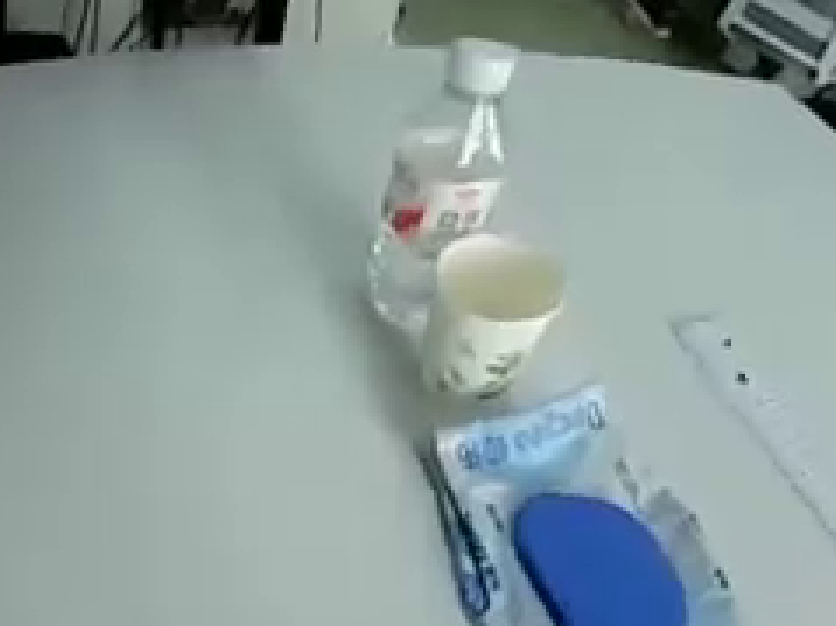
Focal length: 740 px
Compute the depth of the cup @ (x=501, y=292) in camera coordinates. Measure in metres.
0.37 metres.
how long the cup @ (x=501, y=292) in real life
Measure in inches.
3 inches.
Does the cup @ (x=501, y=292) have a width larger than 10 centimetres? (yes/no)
No.
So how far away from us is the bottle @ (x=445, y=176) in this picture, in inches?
15 inches.
